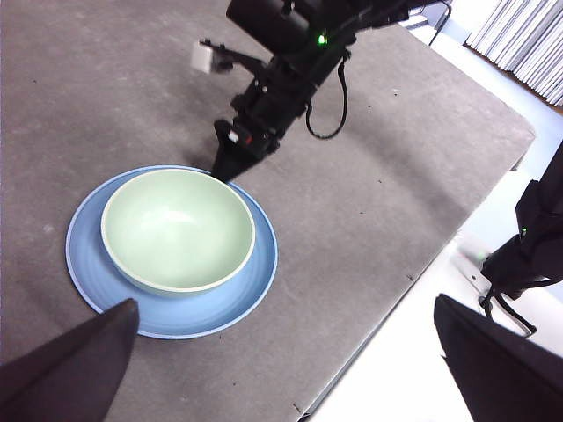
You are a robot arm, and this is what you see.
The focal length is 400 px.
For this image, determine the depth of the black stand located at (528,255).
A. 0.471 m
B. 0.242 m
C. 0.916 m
A
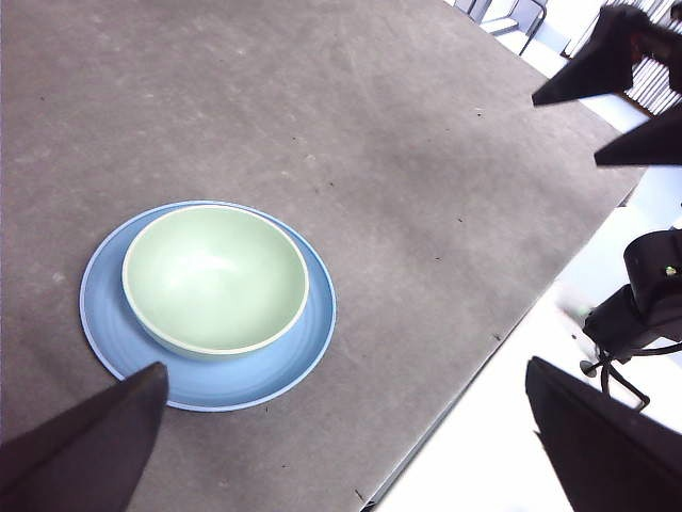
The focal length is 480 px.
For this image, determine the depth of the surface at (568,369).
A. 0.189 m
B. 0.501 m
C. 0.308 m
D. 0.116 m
B
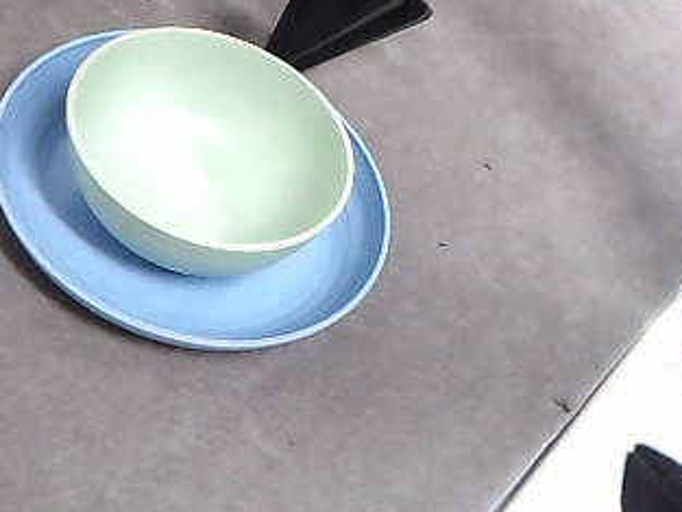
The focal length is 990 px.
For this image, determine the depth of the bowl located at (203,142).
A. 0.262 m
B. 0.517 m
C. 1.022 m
B
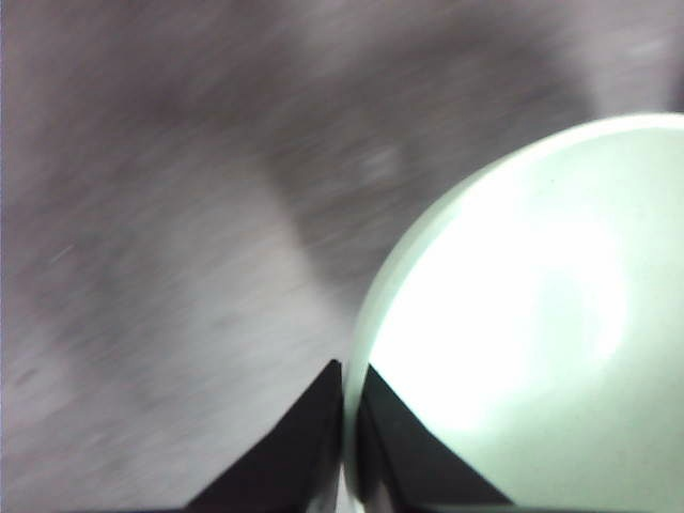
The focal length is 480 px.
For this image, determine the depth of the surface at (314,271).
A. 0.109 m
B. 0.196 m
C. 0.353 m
B
